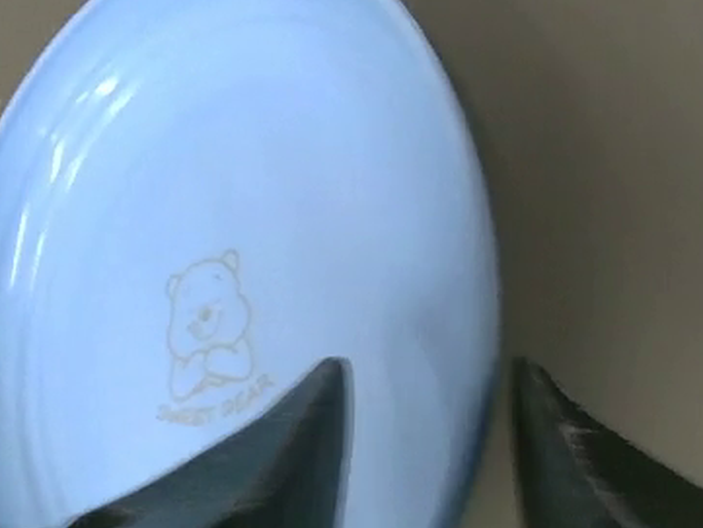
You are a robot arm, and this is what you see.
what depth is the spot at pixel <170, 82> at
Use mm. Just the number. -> 202
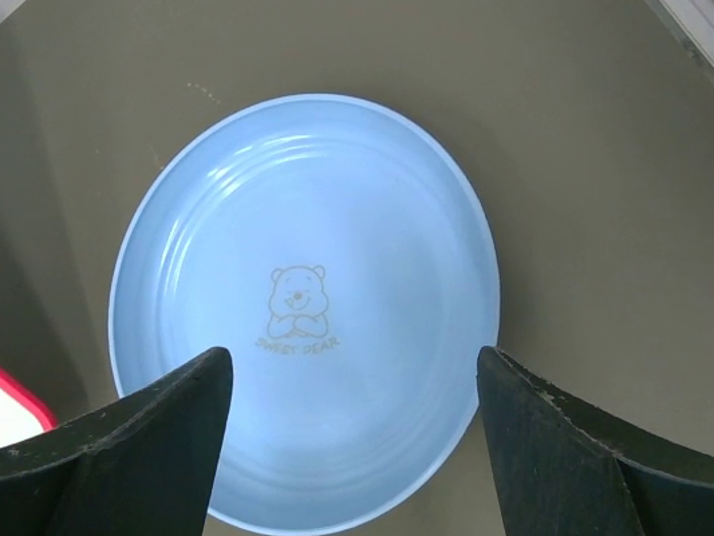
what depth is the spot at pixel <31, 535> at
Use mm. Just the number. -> 58
